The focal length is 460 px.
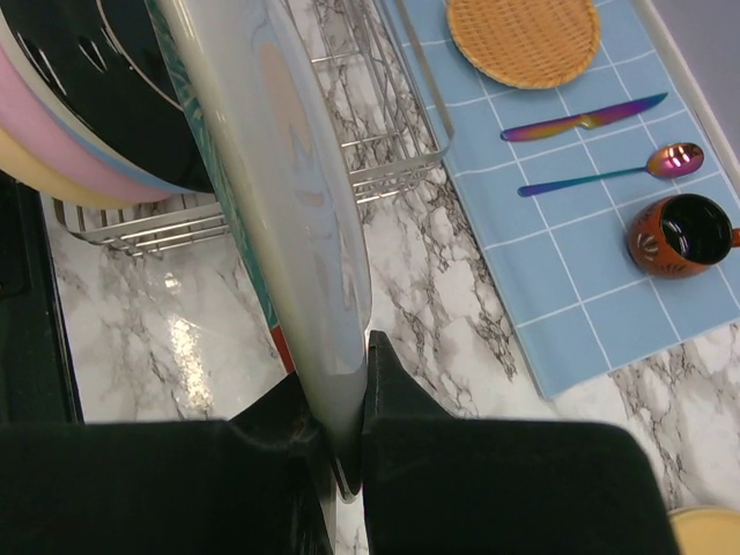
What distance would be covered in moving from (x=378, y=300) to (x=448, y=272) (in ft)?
0.248

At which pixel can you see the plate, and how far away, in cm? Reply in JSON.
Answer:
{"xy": [295, 208], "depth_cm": 6.3}

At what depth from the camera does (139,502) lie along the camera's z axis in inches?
1.21

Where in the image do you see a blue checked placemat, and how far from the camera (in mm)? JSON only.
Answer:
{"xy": [555, 301], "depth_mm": 455}

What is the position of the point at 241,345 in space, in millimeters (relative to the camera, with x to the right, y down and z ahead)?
(-122, 60, 419)

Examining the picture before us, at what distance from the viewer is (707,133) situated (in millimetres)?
526

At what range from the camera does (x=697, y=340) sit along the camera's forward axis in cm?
46.2

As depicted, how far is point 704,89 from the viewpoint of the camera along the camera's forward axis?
21.18 inches

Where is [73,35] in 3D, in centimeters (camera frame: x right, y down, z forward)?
(-19.0, -15.5, 28.4)

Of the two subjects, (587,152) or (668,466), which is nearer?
(668,466)

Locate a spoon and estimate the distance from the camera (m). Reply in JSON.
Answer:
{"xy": [673, 161], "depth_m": 0.485}

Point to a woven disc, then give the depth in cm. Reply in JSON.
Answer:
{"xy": [523, 39], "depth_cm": 51.8}

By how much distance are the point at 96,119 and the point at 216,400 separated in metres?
0.244

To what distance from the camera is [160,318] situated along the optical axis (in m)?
0.418

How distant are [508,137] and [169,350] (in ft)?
1.336

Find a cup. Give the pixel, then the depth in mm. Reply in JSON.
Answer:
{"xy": [682, 237], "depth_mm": 460}

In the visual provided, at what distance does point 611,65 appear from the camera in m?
0.532

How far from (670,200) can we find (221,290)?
0.436m

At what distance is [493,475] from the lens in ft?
0.104

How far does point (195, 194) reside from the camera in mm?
448

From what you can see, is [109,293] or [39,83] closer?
[39,83]

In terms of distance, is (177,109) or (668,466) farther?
(668,466)

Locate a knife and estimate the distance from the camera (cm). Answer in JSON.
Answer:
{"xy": [584, 119], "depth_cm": 50.6}
